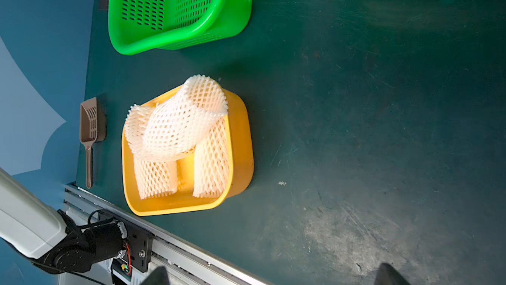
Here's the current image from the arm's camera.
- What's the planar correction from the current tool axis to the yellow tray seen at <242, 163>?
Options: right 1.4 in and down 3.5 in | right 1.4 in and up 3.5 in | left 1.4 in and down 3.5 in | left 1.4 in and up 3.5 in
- left 1.4 in and down 3.5 in
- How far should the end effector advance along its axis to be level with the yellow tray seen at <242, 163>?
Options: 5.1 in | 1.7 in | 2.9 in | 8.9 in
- 8.9 in
